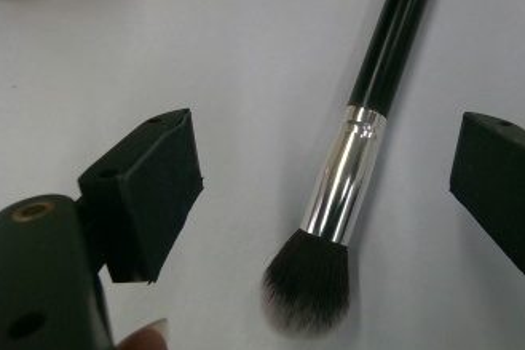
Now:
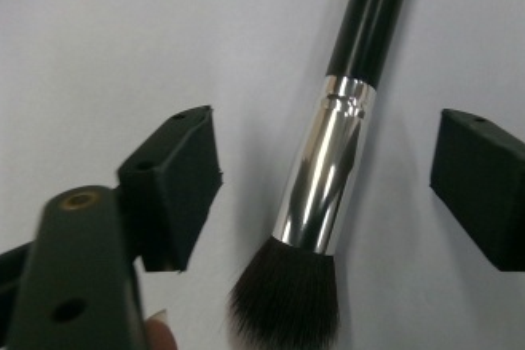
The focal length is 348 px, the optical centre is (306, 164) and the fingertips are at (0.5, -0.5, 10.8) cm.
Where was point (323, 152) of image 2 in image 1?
[342, 164]
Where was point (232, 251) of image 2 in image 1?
[266, 241]
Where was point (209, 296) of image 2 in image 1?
[246, 278]
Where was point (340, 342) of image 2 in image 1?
[350, 322]
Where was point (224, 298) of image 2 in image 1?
[259, 276]
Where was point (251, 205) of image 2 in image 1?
[282, 206]
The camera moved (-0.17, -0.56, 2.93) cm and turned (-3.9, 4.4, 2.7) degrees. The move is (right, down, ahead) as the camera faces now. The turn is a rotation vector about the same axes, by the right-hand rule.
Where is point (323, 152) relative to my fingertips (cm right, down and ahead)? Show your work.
Match in image 1: (342, 164)
Lens distortion: small, but there's too little parallax to triangulate reliably
Depth: about 10.2 cm
Right of the camera = (x - centre x) * depth / focal length = (323 - 306) * 10.2 / 348 = 0.5 cm
Down from the camera = (y - centre y) * depth / focal length = (152 - 164) * 10.2 / 348 = -0.4 cm
From the fingertips = (right, down, depth) - fingertips = (0.5, -0.4, 10.2) - (0.5, -0.5, 10.8) = (0.0, 0.1, -0.6) cm
Would closing now pinch that exact spot? yes
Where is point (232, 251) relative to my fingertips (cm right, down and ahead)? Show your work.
Match in image 1: (266, 241)
Lens distortion: small
With the camera's turn undone = (266, 241) rotated by (3.9, -4.4, -2.7) degrees = (242, 220)
Disparity in y = 220 - 251 = -31 px
Pixels from centre = 220 - 164 = 56 px
Depth = (focal length * move down - pixels from centre * move ahead) / disparity = (348 * (-0.56) - 56 * 2.93) / (-31) = (-194.88 - 164.08) / (-31) = -358.96 / (-31) = 11.6 cm
Right of the camera = (x - centre x) * depth / focal length = (232 - 306) * 11.6 / 348 = -2.5 cm
Down from the camera = (y - centre y) * depth / focal length = (251 - 164) * 11.6 / 348 = 2.9 cm
From the fingertips = (right, down, depth) - fingertips = (-2.5, 2.9, 11.6) - (0.5, -0.5, 10.8) = (-3.0, 3.4, 0.8) cm
Would closing now pinch that exact spot? no
